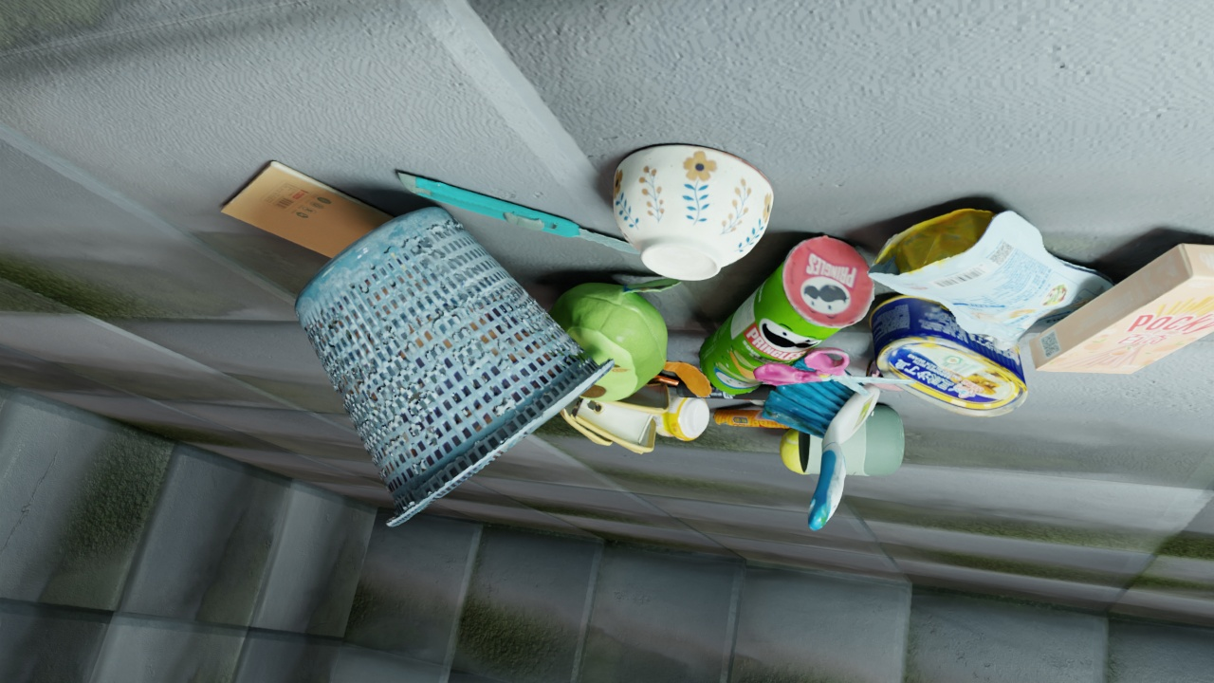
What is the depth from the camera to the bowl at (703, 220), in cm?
60.9
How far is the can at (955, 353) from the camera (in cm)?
73.5
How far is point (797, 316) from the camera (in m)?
0.71
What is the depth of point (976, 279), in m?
0.61
